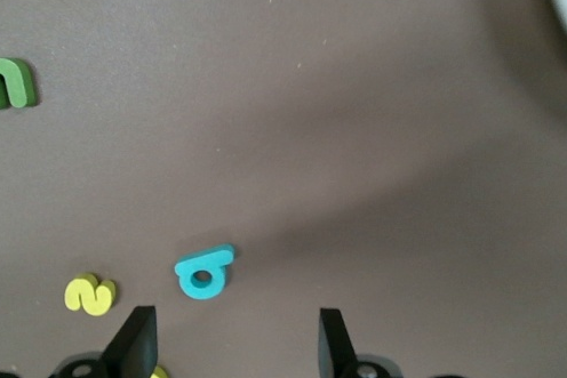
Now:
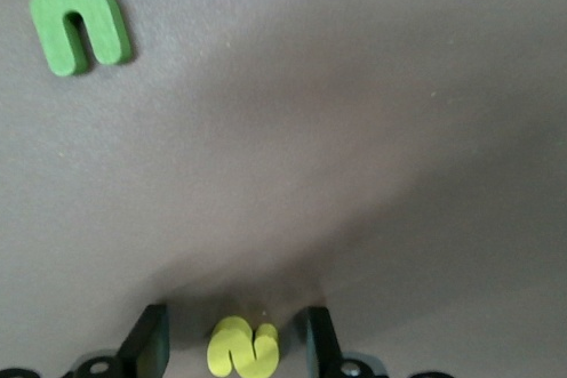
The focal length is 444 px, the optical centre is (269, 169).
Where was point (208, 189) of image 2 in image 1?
[77, 189]
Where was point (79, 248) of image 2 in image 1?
out of view
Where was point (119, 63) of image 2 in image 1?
[26, 106]
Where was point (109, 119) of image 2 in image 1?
[17, 138]
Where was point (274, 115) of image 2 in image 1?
[121, 150]
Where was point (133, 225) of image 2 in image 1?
[26, 206]
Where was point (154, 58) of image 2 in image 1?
[49, 105]
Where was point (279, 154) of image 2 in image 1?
[123, 174]
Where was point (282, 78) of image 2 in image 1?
[128, 128]
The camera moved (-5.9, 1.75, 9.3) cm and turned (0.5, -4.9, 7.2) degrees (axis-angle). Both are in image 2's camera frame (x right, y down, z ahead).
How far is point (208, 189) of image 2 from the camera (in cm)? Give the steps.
Match in image 1: (77, 189)
Lens distortion: small
With the camera's turn undone = (77, 189) rotated by (-0.5, 4.9, -7.2) degrees = (124, 213)
Parallax in x = 124 − 208 = -84 px
Pixels from centre = 124 − 269 = -145 px
Depth = (focal length × move right − pixels from centre × move ahead) ÷ parallax = (444 × (-5.9) − (-145) × 9.3) ÷ (-84) = (-2619.6 − (-1348.5)) ÷ (-84) = -1271.1 ÷ (-84) = 15.1 cm
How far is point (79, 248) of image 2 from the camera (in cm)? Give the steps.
Match in image 1: out of view, so can't triangulate
Depth ≈ 15.5 cm
